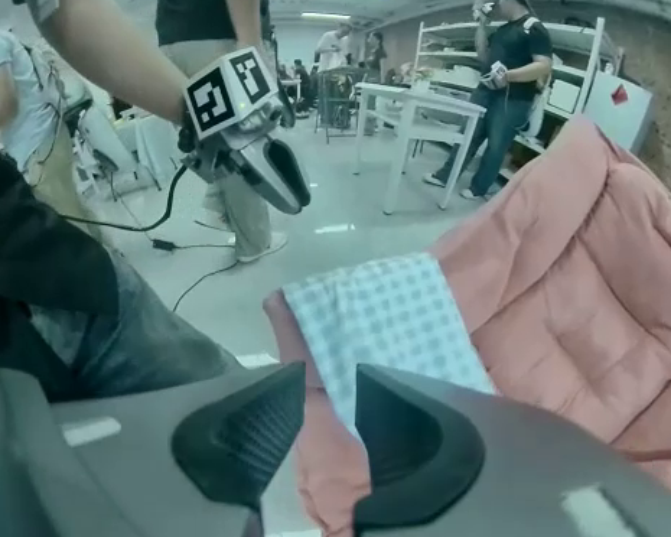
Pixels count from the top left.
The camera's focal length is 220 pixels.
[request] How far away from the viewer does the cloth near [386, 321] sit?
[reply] around 9.6 in
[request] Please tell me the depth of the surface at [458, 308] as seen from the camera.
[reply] around 11.1 in
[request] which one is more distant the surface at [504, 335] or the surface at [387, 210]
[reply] the surface at [387, 210]
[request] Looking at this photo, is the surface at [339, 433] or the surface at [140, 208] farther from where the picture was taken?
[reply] the surface at [140, 208]
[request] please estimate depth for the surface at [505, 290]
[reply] around 13.4 in
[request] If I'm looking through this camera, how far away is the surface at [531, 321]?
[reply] around 12.6 in
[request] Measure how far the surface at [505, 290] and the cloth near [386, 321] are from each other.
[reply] around 10.8 in
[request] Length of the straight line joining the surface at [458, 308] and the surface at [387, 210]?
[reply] around 50.0 in
